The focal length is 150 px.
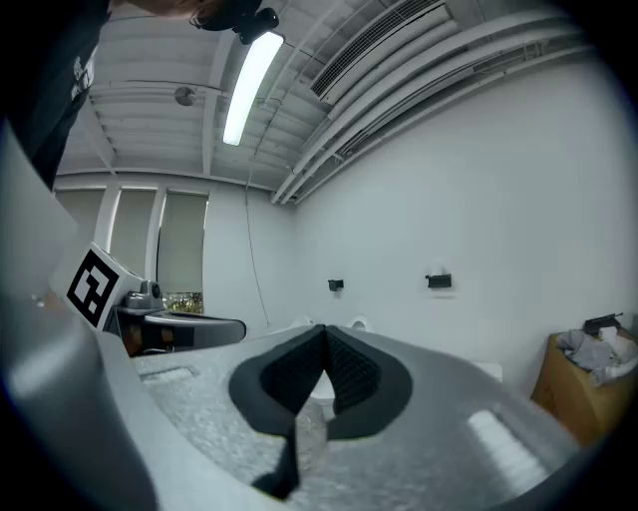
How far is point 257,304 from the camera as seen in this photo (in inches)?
91.87

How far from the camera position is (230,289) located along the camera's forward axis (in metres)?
2.145

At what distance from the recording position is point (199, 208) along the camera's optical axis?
80.61 inches

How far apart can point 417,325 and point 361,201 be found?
4.596ft

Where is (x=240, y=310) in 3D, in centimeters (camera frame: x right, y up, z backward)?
(-128.8, -93.4, -216.5)

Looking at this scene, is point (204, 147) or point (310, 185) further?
point (310, 185)

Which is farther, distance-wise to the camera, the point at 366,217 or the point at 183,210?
the point at 183,210

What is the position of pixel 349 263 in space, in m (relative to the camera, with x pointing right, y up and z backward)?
(0.343, -0.135, -1.789)

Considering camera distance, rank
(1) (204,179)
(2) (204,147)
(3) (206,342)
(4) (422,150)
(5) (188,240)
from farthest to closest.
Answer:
(1) (204,179) > (5) (188,240) > (2) (204,147) > (4) (422,150) > (3) (206,342)

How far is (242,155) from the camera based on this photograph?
1.914 m

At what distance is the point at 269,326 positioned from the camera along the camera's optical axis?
92.99 inches

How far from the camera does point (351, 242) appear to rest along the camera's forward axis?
5.813 ft

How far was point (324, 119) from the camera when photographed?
4.684 ft

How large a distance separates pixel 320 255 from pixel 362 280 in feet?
2.770

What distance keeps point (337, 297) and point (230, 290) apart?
5.446 ft

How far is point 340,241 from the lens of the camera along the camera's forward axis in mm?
1932

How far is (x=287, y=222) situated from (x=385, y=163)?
6.798 ft

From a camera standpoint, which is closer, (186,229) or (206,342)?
(206,342)

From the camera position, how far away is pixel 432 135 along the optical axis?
0.967 metres

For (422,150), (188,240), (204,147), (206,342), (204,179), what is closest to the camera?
(206,342)

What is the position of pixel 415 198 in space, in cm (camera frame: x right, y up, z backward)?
(82.9, 48.1, -115.8)

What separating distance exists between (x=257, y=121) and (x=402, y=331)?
2.827 meters

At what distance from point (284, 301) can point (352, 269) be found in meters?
1.493
